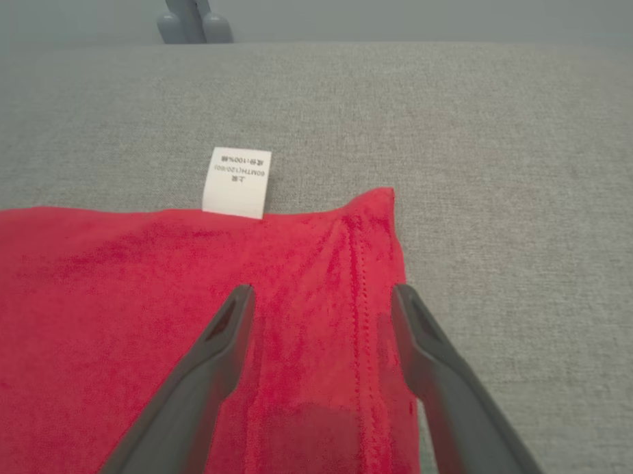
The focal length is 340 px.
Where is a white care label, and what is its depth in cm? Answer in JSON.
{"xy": [235, 188], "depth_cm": 14.1}
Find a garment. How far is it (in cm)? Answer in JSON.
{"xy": [50, 304], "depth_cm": 12.7}
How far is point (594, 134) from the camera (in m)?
0.178
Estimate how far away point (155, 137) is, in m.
0.180
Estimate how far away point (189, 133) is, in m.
0.181
